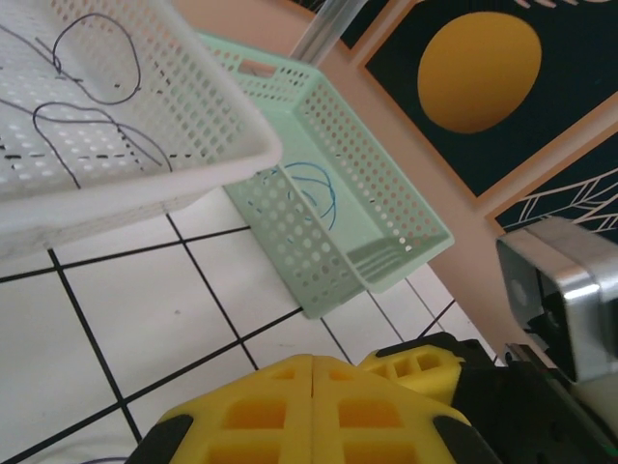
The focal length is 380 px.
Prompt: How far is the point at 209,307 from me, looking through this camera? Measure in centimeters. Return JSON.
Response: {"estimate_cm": 31.0}

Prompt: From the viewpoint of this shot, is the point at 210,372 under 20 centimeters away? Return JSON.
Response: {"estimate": false}

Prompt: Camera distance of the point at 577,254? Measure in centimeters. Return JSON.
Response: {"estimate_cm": 10.9}

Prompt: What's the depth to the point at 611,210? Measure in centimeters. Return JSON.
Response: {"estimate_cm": 51.3}

